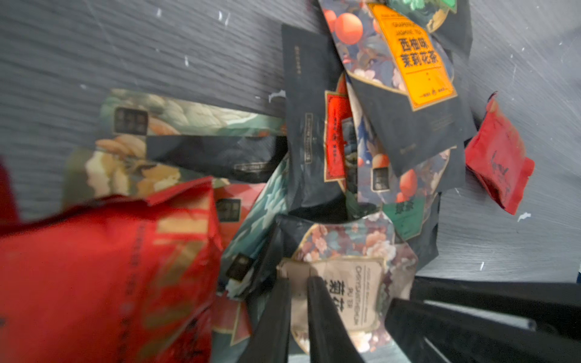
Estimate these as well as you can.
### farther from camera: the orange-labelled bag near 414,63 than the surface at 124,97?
Yes

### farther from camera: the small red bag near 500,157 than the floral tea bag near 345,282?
Yes

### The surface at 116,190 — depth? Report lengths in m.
0.062 m

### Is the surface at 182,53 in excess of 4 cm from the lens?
Yes

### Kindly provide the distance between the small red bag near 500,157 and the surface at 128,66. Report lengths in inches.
9.7 in

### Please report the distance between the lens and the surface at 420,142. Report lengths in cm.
9.3 cm

